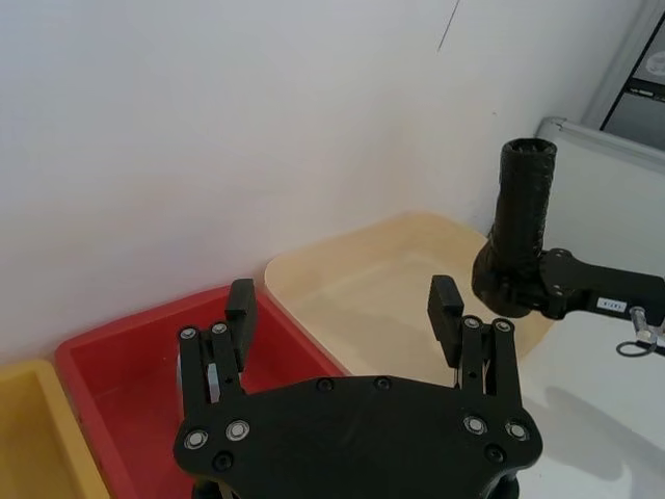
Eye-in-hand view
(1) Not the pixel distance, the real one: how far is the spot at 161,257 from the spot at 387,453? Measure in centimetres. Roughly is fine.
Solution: Close to 31 cm.
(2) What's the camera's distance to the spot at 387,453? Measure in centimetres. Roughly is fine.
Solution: 10 cm or so.
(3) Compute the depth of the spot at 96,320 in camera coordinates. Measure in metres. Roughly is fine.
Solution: Roughly 0.34 m.
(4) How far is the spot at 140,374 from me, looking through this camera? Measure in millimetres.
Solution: The depth is 378 mm.
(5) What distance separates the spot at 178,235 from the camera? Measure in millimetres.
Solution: Looks like 359 mm.
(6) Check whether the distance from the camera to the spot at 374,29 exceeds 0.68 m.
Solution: no
